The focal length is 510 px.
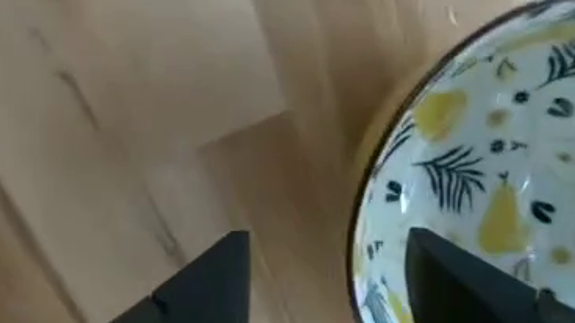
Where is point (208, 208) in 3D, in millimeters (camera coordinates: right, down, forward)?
(-26, 16, 169)

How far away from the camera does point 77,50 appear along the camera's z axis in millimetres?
144

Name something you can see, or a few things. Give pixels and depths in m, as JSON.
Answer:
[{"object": "patterned bowl", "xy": [550, 178], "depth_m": 0.173}]

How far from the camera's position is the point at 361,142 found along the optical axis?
0.18 m

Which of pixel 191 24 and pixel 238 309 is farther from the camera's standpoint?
pixel 191 24

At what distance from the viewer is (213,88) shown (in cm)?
15.9

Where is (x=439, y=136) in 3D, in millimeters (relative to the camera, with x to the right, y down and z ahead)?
(51, -8, 169)

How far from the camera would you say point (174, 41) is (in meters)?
0.15

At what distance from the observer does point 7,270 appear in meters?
0.15

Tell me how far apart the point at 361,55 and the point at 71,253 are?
0.12 m

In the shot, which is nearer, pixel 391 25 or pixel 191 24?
pixel 191 24

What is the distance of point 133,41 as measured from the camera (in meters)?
0.15

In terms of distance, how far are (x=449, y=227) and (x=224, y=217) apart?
7.9cm

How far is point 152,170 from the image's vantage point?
0.524 ft

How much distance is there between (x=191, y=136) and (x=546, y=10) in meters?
0.10

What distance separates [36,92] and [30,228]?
42 millimetres

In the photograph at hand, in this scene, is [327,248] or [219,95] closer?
[219,95]

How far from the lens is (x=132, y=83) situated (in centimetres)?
15.1
